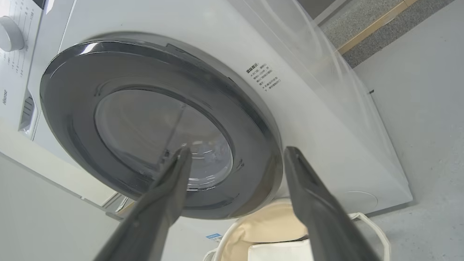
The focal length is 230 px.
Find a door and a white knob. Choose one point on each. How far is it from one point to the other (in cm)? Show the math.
Door: pixel (258, 140), depth ≈ 37.2 cm
White knob: pixel (4, 34), depth ≈ 33.7 cm
Offset in the image plane ≈ 42.2 cm
Depth offset = 37.2 - 33.7 = 3.5 cm
Straight-line distance = √(offset in the image plane² + depth offset²) = √(42.2² + 3.5²) = 42.3 cm
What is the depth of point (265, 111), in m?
0.357
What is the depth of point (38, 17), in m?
0.323
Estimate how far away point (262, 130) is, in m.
0.356
